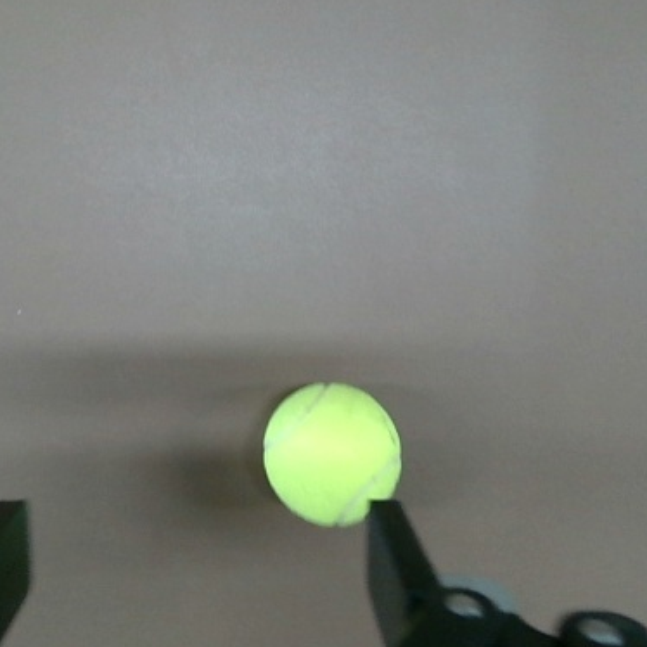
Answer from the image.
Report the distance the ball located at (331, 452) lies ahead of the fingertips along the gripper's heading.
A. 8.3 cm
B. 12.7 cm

B

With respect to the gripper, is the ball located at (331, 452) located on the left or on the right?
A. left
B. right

B

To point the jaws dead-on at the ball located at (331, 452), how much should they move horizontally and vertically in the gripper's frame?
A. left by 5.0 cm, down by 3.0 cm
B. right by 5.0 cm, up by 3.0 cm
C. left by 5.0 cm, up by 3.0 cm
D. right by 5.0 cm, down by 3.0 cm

D

